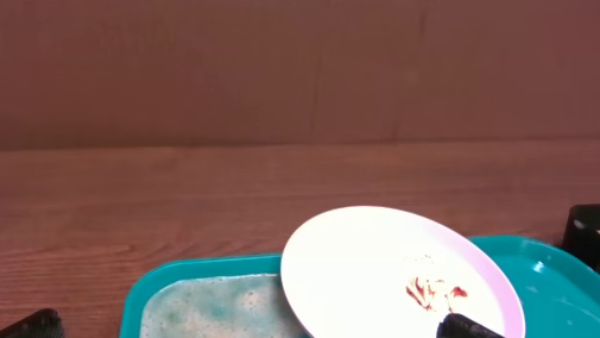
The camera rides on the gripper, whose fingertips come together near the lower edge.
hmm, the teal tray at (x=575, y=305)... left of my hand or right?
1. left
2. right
2
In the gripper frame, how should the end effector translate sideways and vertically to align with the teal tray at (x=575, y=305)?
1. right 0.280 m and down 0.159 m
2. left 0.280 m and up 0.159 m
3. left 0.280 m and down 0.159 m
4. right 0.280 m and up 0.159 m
1
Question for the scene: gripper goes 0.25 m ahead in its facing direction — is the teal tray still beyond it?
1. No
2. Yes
1
